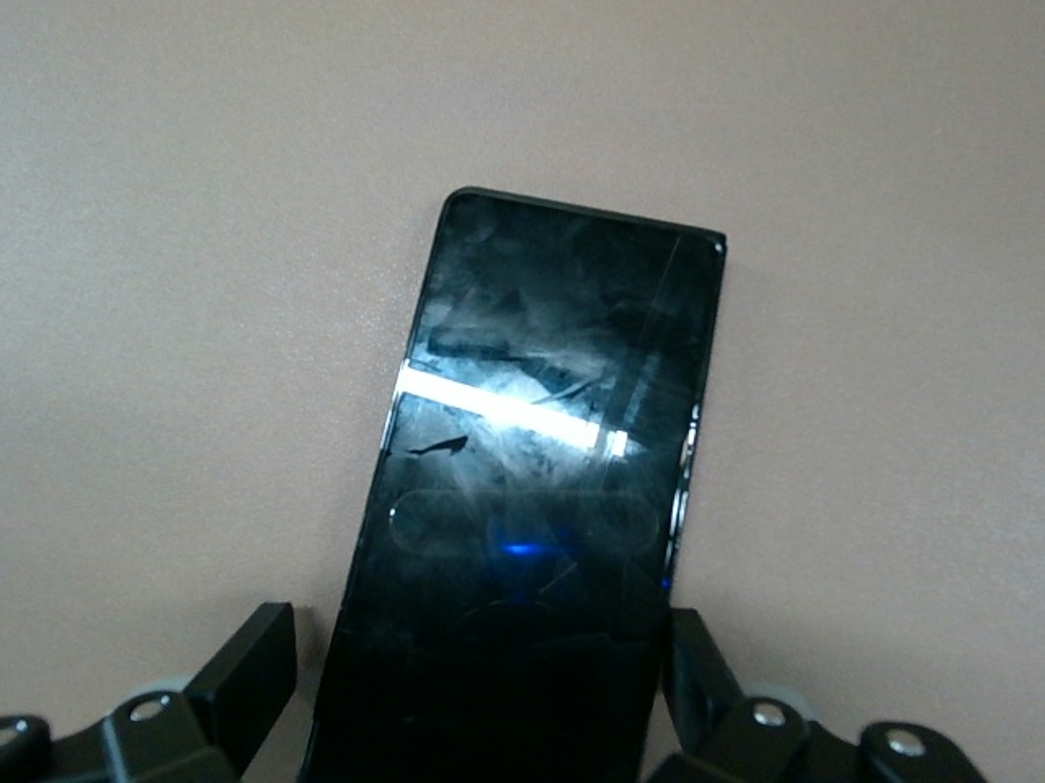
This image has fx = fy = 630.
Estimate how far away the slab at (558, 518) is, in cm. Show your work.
True size ≈ 7.0 cm
Edge pixels: (373, 477), (676, 544)
Size in the image = √((676 − 373)² + (544 − 477)²) = 310 px
Distance from the camera = focal length × true size ÷ size in the image = 630 × 7.0 ÷ 310 = 14.2 cm
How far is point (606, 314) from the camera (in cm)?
15.0
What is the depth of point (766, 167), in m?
0.172
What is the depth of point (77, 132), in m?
0.174
